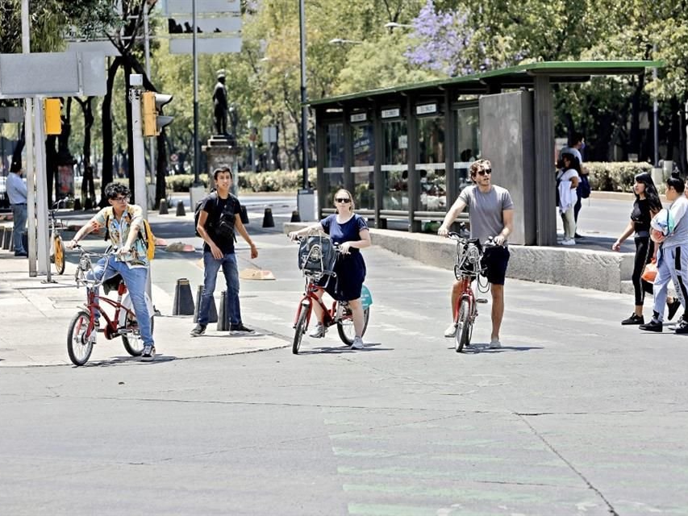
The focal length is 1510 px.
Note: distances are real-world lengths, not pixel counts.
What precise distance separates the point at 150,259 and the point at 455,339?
2.96 meters

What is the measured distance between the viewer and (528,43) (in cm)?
5723

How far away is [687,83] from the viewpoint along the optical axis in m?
55.4

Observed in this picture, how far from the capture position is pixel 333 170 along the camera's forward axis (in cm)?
3241

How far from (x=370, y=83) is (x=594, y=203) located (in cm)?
2916

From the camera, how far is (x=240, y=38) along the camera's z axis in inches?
1955

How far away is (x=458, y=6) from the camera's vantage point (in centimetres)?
5817

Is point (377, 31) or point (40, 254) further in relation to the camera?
point (377, 31)

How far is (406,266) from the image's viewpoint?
2600 cm

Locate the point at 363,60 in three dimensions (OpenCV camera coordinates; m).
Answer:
(0.96, -9.80, 75.18)

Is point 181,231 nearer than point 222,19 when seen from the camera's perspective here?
Yes

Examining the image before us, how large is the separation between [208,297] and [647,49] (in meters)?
42.8

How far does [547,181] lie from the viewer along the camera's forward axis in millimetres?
22396

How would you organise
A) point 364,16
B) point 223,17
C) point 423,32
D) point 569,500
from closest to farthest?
point 569,500 < point 223,17 < point 423,32 < point 364,16

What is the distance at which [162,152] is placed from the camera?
59713mm

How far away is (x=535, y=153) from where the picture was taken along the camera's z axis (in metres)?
22.4

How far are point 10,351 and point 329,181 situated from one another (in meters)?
18.6

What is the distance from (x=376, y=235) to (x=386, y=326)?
12.9 m

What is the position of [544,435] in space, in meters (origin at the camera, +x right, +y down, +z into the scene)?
(1.20, 1.07, 9.07)

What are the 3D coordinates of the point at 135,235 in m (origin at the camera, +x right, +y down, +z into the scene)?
(-1.88, -0.21, 13.66)

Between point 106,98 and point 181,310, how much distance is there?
142ft

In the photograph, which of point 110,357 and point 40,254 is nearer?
point 110,357

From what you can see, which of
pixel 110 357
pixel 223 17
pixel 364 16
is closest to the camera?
pixel 110 357
